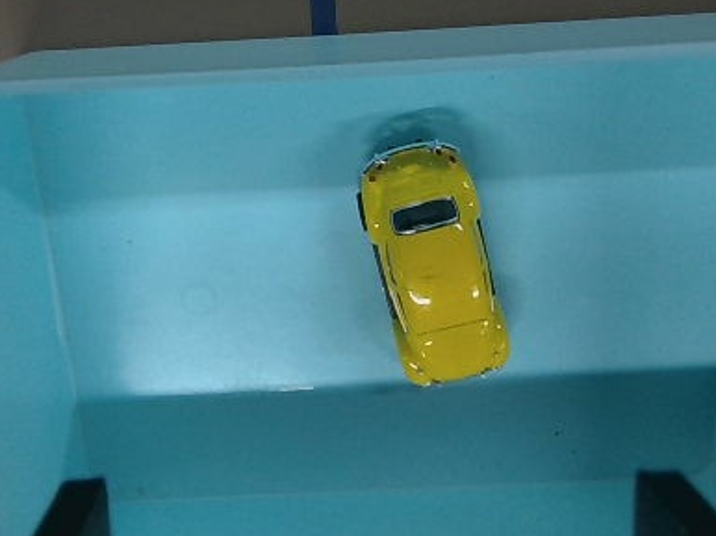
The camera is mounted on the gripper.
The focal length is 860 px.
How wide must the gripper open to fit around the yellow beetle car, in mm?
42 mm.

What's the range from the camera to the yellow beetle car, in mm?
331 mm.

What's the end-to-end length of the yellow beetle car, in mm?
97 mm.

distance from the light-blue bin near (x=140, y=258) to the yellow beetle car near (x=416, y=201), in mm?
125 mm.

